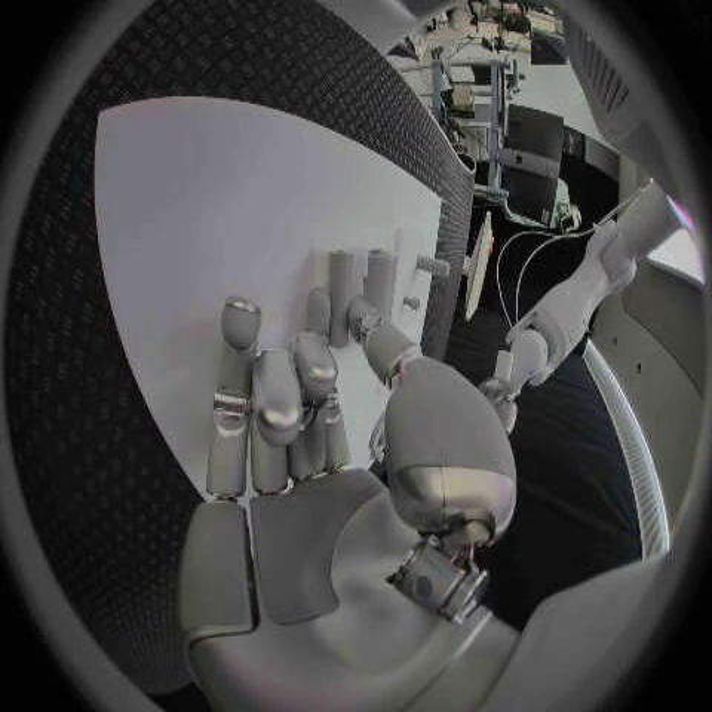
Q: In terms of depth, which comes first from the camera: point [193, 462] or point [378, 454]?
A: point [193, 462]
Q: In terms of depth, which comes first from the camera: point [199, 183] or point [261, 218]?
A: point [199, 183]
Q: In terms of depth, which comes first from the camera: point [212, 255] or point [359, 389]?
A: point [212, 255]
